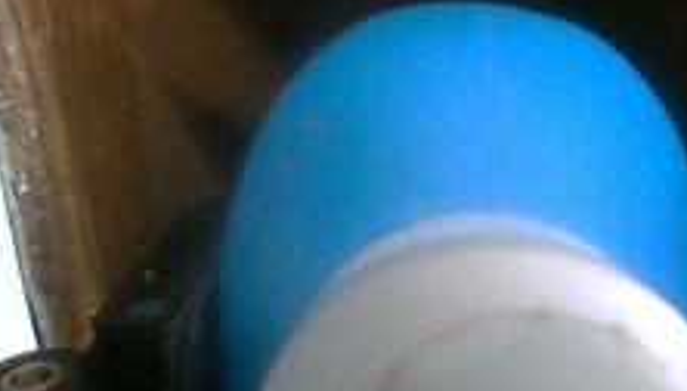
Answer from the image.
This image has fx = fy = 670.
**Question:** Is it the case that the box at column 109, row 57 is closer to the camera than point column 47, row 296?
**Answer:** no

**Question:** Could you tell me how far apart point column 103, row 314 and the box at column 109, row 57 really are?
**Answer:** roughly 4 centimeters

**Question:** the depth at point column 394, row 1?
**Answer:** roughly 22 centimeters

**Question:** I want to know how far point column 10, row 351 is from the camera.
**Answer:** roughly 27 centimeters

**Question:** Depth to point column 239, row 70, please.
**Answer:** roughly 14 centimeters

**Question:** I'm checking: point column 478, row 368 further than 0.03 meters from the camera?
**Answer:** yes

